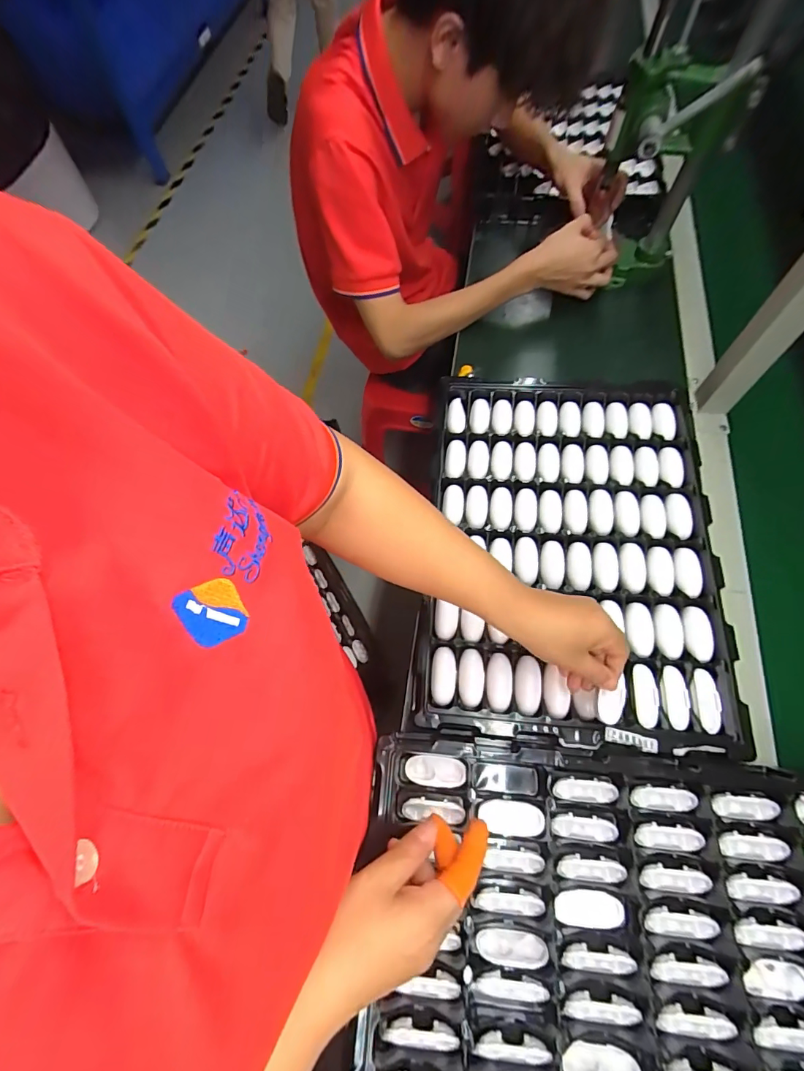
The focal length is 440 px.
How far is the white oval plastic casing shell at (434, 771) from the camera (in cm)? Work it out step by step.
Endpoints: (404, 767), (466, 774)
Real size ~ 6.2 cm
Apparent size = sqrt((466 - 404)**2 + (774 - 767)**2) = 62 px
Depth = focal length * real size / apparent size = 440 * 6.2 / 62 = 44.0 cm
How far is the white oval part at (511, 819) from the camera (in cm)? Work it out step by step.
Endpoints: (477, 817), (545, 820)
Real size ~ 6.3 cm
Apparent size = sqrt((545 - 477)**2 + (820 - 817)**2) = 68 px
Depth = focal length * real size / apparent size = 440 * 6.3 / 68 = 40.8 cm
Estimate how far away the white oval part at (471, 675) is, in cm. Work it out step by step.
Endpoints: (471, 648), (471, 709)
Real size ~ 6.8 cm
Apparent size = 709 - 648 = 61 px
Depth = focal length * real size / apparent size = 440 * 6.8 / 61 = 49.0 cm
